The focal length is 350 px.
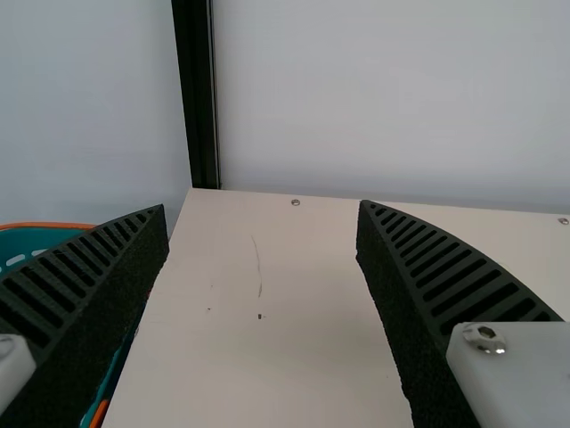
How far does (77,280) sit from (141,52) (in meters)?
0.458

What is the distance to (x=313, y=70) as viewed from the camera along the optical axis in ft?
1.550

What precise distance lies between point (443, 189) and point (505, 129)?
13.1cm

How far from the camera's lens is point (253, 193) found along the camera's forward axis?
551mm

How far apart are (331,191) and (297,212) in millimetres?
108

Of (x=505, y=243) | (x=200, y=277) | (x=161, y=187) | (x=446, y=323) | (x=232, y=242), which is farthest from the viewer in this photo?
(x=161, y=187)

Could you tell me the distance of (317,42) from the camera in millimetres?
448

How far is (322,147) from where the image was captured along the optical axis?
551 mm

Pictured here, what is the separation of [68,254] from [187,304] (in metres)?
0.318

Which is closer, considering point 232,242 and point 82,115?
point 232,242

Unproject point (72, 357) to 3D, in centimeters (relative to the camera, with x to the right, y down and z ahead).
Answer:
(-4.8, 3.3, 7.7)

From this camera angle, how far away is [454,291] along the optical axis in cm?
8.5

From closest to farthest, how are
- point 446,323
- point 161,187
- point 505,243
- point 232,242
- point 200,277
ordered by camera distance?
1. point 446,323
2. point 200,277
3. point 232,242
4. point 505,243
5. point 161,187

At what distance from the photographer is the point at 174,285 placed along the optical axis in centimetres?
41.0

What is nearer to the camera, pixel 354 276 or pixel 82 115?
pixel 354 276

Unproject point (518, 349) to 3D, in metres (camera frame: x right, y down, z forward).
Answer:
(0.044, 0.026, 0.064)

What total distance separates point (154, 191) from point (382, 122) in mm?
403

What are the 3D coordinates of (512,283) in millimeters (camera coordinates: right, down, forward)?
(56, 18, 84)

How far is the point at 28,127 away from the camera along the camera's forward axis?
0.535m

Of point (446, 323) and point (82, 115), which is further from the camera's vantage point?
point (82, 115)

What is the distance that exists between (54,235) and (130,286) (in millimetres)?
533

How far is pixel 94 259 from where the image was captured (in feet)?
0.316

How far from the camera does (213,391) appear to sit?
32.7cm
